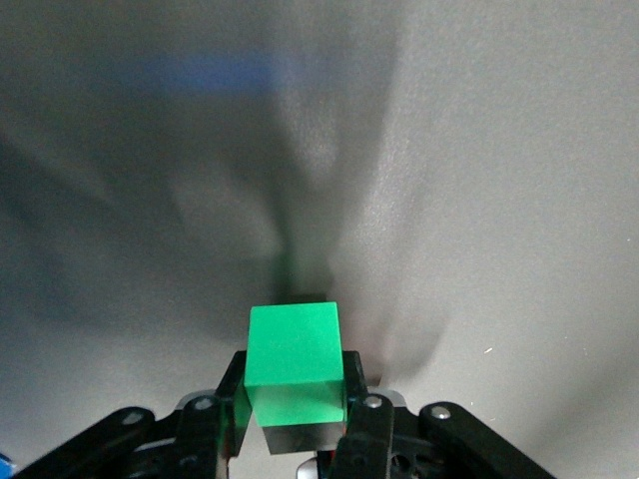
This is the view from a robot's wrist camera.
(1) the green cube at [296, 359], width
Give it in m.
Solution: 0.033 meters.
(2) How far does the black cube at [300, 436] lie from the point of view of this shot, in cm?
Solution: 15.5 centimeters.
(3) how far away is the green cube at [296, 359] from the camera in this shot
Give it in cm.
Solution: 13.3 centimeters.
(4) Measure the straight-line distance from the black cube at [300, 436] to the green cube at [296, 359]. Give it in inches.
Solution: 1.7 inches.
